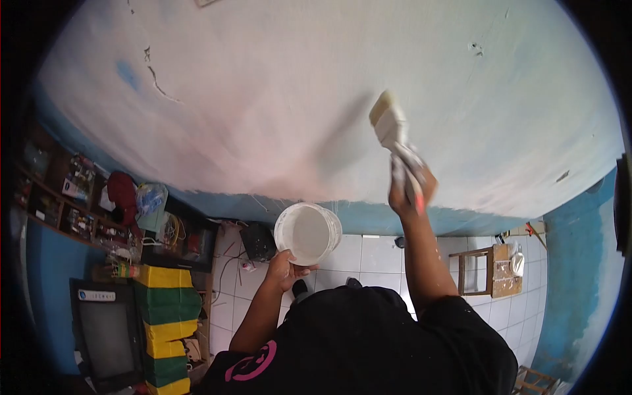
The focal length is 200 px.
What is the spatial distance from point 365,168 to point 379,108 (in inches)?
10.93

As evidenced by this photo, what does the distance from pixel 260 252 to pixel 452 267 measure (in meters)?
1.287

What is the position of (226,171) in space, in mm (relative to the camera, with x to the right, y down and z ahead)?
(-318, -114, 625)

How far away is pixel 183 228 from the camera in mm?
1002

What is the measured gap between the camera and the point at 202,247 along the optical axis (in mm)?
1240

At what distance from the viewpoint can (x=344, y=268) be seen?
4.270ft

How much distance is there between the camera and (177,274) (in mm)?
862

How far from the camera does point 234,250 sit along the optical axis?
4.513 feet

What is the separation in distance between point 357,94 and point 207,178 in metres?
0.636

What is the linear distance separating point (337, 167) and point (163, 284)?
3.375ft

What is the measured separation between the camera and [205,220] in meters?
1.264

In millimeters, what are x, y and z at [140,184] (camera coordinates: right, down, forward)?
(-936, -109, 732)

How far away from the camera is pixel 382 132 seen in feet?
0.987

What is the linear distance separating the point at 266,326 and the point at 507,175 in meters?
0.809

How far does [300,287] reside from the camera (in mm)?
1266

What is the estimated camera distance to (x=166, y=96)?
286mm

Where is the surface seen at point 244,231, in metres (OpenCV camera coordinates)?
(-0.484, 0.167, 1.223)
